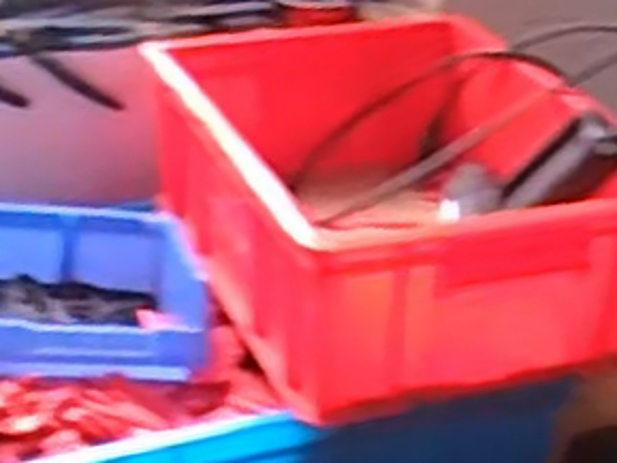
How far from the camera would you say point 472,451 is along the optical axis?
1.045 meters

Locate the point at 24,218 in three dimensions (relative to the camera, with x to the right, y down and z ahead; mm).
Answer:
(-227, -10, 1123)

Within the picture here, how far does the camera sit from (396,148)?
125.5cm

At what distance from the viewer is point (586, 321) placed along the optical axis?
978mm

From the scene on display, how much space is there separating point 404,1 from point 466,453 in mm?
475

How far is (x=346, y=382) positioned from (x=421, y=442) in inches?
4.62

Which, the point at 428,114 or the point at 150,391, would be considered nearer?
the point at 150,391

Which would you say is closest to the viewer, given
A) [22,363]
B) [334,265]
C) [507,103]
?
[334,265]

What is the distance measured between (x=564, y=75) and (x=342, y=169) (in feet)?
0.708

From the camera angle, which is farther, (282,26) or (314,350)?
(282,26)

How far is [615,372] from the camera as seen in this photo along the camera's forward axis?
1212 mm

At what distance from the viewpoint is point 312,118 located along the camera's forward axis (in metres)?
1.235

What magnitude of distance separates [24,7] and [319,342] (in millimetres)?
461

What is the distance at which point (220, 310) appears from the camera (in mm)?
1060

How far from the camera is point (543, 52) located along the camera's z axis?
1.140 m

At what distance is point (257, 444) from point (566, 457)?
1.013ft

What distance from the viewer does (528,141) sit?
3.825ft

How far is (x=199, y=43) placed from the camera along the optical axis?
1.186 m

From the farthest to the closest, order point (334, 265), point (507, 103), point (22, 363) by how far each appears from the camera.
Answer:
point (507, 103) → point (22, 363) → point (334, 265)

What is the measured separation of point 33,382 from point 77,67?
32.2 centimetres

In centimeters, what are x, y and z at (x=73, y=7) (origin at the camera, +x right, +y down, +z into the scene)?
(-20.1, -19.2, 121.3)

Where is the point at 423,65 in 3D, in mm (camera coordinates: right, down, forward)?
(102, -147, 1266)

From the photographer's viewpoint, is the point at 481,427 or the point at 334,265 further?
the point at 481,427
